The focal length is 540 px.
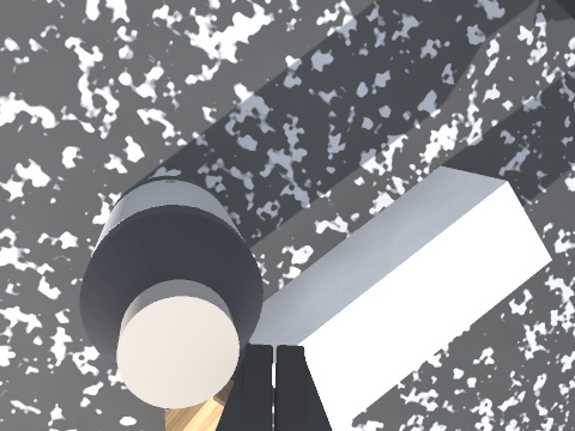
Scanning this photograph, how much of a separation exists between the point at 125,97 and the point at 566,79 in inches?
8.80

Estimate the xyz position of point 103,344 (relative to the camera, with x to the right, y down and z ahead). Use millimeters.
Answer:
(-54, 38, 160)

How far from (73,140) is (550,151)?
24.1 centimetres

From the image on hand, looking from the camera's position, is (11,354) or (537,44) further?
(537,44)

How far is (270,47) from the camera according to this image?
0.812 ft

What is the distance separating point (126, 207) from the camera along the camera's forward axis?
195mm

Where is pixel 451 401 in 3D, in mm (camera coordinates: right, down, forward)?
(93, 106, 310)

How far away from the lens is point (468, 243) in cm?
22.6

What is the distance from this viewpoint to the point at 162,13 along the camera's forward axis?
234 mm

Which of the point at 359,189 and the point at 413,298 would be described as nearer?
the point at 413,298

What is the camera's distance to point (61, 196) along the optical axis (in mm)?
240

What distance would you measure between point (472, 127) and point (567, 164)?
0.062 meters

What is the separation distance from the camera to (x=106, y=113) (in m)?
0.237

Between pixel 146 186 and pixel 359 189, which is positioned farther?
pixel 359 189

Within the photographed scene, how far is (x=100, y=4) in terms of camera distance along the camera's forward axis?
22.8 centimetres

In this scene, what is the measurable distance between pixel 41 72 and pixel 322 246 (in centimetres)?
15.0

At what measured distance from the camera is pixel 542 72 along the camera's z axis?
0.281 m
